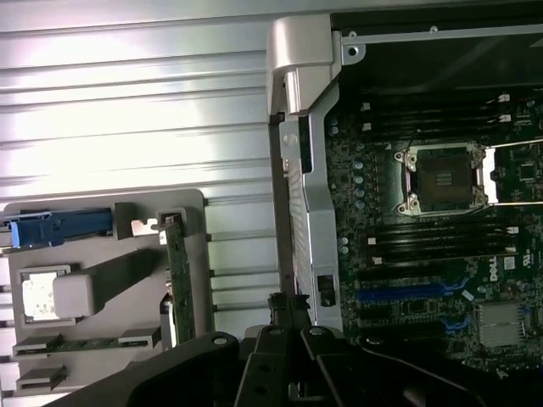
[request] Depth of the gpu at (175, 271) from the viewer?
[reply] 296mm
[request] Quick check: how far is the spot at (74, 33) from the gpu at (175, 271)?
[reply] 291mm
[request] Find the distance between the spot at (152, 259) and the camera.
[reply] 367mm
[request] The spot at (133, 13): more than 280mm from the lens or not?
[reply] Yes
[request] I need to know: is the spot at (254, 64) over 150mm from the camera?
[reply] Yes
[request] Quick one: depth of the spot at (74, 33)?
[reply] 366mm
[request] Depth estimate for the spot at (47, 252), please.
[reply] 364mm
